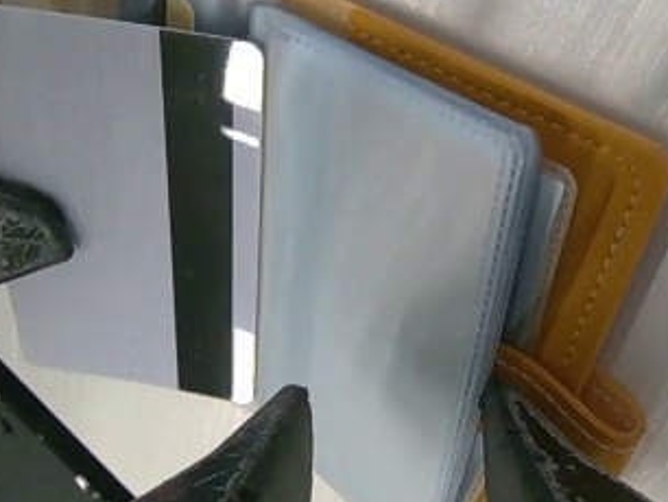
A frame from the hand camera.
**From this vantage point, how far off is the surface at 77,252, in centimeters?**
about 18 centimeters

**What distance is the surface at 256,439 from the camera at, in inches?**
about 5 inches

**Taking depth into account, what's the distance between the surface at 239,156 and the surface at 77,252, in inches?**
about 2 inches

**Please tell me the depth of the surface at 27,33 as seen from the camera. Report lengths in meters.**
about 0.16 meters

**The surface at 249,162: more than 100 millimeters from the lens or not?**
yes

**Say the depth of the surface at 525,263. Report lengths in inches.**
about 5 inches

